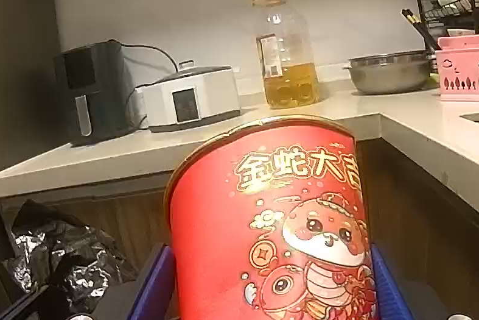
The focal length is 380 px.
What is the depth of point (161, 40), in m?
1.236
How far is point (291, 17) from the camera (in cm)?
101.5
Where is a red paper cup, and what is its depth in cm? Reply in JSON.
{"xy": [277, 266], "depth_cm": 9.4}
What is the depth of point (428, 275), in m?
0.577
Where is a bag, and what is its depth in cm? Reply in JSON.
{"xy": [64, 248], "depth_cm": 15.7}
